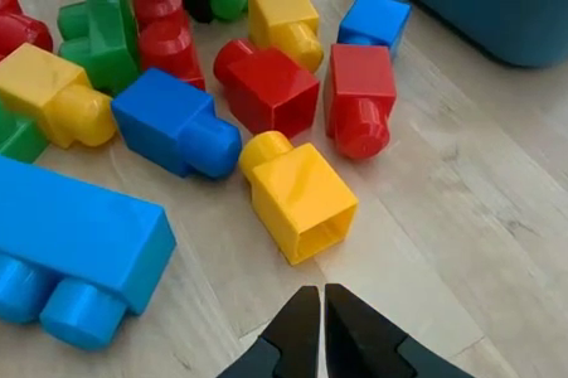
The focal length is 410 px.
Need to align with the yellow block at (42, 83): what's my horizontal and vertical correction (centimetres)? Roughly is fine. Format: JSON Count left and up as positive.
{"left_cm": 12, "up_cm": 5}
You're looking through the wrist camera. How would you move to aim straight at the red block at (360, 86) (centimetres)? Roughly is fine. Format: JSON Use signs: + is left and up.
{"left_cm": -3, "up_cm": 5}
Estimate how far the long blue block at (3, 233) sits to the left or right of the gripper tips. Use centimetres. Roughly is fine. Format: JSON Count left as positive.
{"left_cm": 12}
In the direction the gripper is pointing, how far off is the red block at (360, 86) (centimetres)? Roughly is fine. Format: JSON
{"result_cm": 12}
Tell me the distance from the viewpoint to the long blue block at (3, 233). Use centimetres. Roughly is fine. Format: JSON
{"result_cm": 15}
